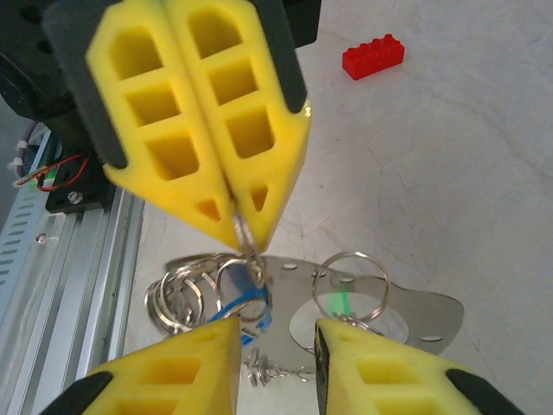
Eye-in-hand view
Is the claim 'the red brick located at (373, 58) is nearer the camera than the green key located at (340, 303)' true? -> No.
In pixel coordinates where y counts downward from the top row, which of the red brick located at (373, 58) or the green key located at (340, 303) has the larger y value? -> The green key.
